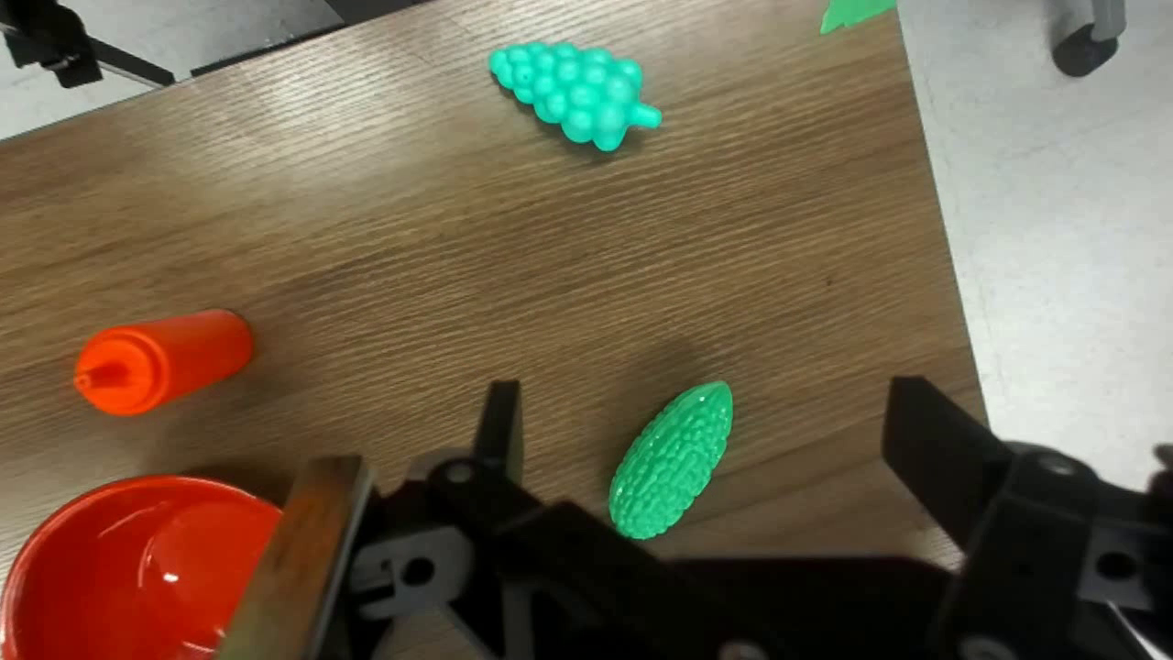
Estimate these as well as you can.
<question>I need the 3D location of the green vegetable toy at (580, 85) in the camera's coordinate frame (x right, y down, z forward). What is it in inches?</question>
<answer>(-0.2, -4.6, 12.6)</answer>
